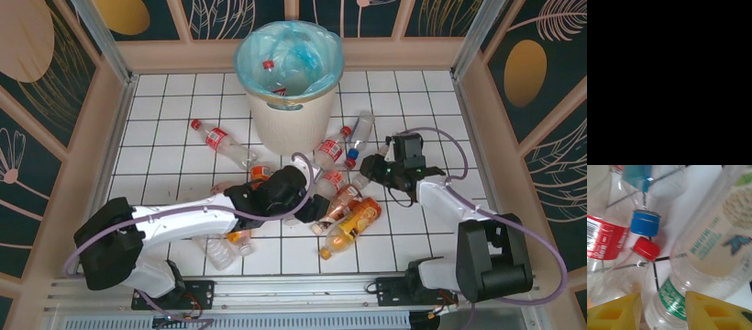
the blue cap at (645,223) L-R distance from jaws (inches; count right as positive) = -0.6
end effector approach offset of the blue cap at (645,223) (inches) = 2.5
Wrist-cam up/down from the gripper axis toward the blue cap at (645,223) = up
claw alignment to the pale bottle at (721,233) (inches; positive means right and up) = 1.4, 1.7
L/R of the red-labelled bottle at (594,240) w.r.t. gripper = left
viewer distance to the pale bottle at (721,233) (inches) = 3.2
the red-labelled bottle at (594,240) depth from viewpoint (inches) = 6.0
